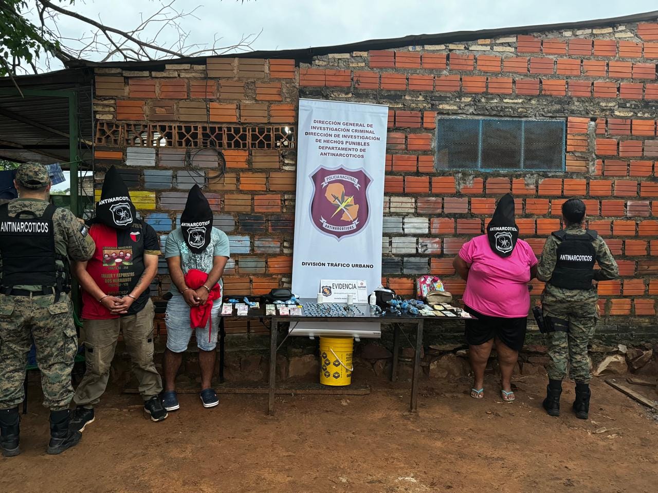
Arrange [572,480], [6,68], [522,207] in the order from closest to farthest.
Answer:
[572,480] → [6,68] → [522,207]

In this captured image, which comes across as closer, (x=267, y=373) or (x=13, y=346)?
(x=13, y=346)

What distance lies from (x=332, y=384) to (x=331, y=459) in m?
1.19

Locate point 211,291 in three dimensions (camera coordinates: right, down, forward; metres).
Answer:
(-1.04, 0.40, 4.05)

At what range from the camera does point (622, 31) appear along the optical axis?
4992mm

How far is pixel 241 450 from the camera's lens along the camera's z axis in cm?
345

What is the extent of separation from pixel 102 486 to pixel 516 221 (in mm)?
4421

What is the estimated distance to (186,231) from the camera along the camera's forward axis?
4.02 m

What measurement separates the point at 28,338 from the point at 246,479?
186 cm

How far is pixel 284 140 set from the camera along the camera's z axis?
4.72 metres

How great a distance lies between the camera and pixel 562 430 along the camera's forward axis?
395 centimetres

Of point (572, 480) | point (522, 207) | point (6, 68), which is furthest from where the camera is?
point (522, 207)

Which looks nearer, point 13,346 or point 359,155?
point 13,346

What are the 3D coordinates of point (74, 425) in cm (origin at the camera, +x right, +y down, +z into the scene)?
(-201, 142, 361)

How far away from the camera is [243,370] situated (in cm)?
479

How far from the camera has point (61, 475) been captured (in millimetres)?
3062

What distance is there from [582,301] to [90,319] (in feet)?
13.8

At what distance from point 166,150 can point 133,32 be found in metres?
3.10

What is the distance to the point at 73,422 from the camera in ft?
11.9

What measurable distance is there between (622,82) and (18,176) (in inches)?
230

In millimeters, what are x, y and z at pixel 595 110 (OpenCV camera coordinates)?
(2912, -1485, 5004)

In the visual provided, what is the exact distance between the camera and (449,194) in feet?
16.1

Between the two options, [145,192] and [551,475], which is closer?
[551,475]
